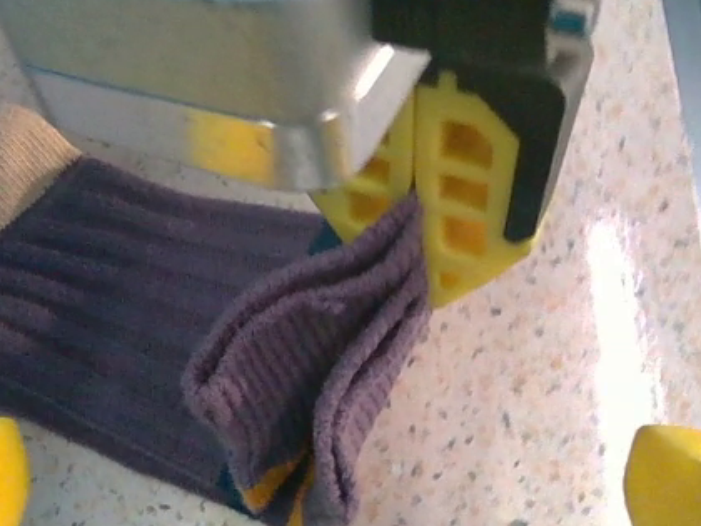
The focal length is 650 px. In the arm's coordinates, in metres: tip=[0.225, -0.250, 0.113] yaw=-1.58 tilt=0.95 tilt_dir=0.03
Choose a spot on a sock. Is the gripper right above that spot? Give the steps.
Sock: at (164, 326)
Going straight down, the gripper lands at: (334, 486)
Error right in the picture ≈ -0.056 m
Error up in the picture ≈ 0.052 m
Picture right, in the arm's axes = (cos(yaw), sin(yaw)) = (cos(-1.58), sin(-1.58)) = (-0.009, -1.000)
Picture up, in the arm's axes = (-sin(yaw), cos(yaw)) = (1.000, -0.009)
Move = error right × picture right + error up × picture up = -0.056 × (-0.009, -1.000) + 0.052 × (1.000, -0.009) = (0.053, 0.056) m
New position = tip + move = (0.225, -0.250) + (0.053, 0.056) = (0.278, -0.194) m
Length of the move = √(0.053² + 0.056²) = 0.077 m
Lined up (within 0.02 m)? 0.077 ≥ 0.02, so no
